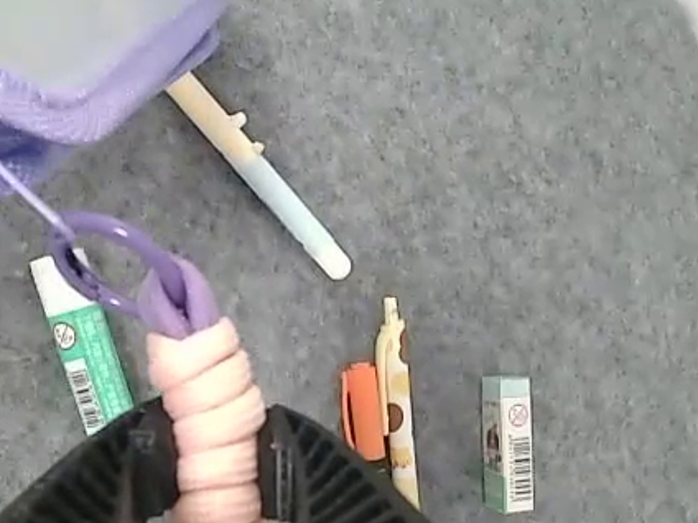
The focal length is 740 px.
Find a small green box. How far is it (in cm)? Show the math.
Pixel: (509, 439)
Opposite edges: (505, 375), (509, 513)
Size in the image = sqrt((509 - 505)**2 + (513 - 375)**2) = 138 px
Real size ~ 6.0 cm
Depth = focal length * real size / size in the image = 740 * 6.0 / 138 = 32.2 cm
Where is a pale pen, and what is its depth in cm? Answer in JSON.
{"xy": [260, 181], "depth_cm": 29.5}
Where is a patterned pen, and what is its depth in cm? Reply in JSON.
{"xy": [390, 405], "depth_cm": 31.5}
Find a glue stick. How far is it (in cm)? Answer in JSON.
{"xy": [79, 347], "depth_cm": 26.2}
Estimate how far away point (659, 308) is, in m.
0.38
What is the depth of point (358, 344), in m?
0.32
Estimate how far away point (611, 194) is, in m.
0.37
